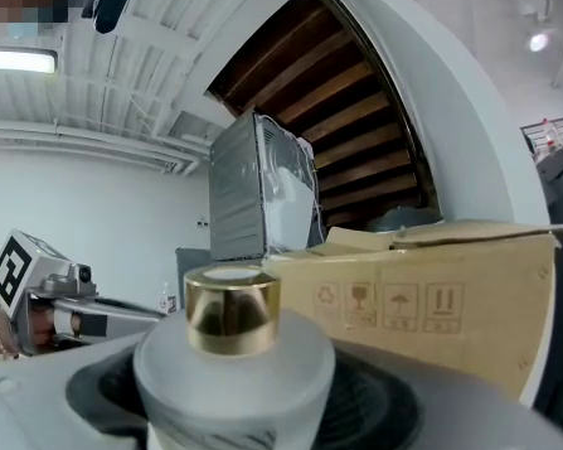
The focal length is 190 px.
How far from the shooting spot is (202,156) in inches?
94.37

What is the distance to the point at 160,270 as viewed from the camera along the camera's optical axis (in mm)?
2033

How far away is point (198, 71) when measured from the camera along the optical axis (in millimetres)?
1264

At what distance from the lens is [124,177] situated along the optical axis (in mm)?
1915

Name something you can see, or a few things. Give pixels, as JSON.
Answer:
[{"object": "bottle", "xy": [233, 388]}]

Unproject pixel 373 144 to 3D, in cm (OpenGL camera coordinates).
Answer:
(85.4, 73.0, -167.8)

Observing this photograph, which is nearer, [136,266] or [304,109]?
[304,109]

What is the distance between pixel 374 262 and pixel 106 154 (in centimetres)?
281.6

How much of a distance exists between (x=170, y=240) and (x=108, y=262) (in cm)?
84.3

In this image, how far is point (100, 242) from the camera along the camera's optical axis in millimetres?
1541

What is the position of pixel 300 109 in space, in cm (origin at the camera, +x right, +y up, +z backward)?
(20.5, 105.3, -164.7)

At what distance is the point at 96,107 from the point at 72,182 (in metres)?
0.928

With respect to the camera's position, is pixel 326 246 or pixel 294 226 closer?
pixel 326 246

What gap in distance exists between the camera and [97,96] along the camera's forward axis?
1227mm

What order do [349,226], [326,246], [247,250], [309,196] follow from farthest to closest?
[349,226]
[309,196]
[247,250]
[326,246]

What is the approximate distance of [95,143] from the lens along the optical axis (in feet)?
4.733

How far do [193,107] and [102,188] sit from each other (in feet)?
4.854

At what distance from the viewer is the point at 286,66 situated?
1438mm
